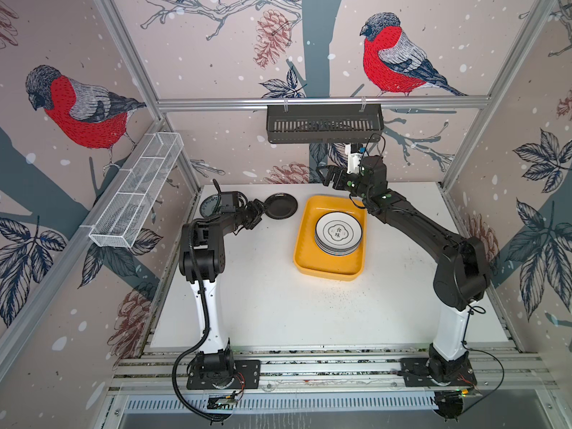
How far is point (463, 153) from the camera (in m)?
1.109
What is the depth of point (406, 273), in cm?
95.6
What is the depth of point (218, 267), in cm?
61.4
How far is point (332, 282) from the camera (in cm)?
92.7
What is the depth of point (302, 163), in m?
1.194
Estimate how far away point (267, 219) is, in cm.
109.7
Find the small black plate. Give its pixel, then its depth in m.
(279, 206), 1.134 m
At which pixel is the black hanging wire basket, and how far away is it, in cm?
(287, 123), 95.2 cm
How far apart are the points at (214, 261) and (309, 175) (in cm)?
72.3
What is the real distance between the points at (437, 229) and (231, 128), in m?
0.826
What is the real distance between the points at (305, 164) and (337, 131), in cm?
21.9
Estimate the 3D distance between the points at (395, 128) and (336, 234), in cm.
48.8
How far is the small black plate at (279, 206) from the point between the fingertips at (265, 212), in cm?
7.3
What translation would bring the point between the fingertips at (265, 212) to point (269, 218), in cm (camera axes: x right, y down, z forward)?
1.6, 2.6, 0.3
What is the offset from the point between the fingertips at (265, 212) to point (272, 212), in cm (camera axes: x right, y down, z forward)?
2.7, -0.1, 2.1
